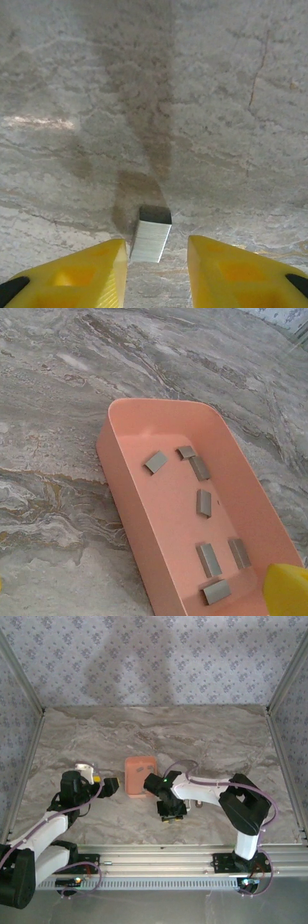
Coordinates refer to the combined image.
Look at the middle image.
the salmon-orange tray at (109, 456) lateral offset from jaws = Left by 16 millimeters
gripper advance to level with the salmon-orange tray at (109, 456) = 127 millimeters
